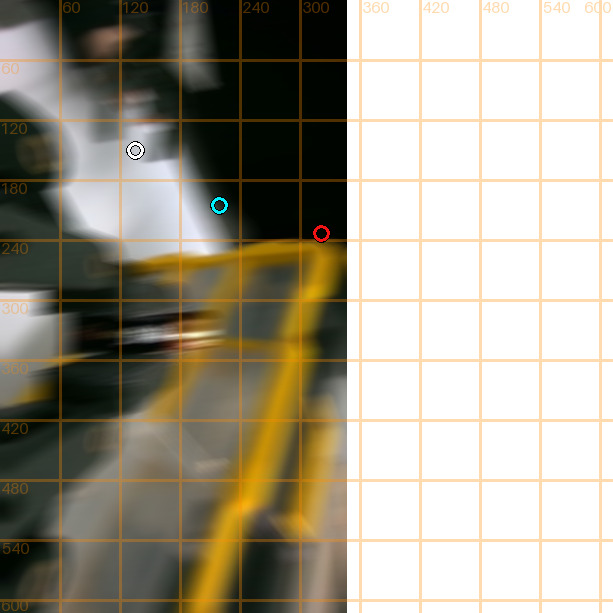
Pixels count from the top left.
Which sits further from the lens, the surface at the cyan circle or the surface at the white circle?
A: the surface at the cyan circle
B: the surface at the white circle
A: the surface at the cyan circle

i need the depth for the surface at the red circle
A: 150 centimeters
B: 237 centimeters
A: 150 centimeters

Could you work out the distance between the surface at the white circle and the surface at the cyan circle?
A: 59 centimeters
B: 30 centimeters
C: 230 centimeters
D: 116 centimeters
D: 116 centimeters

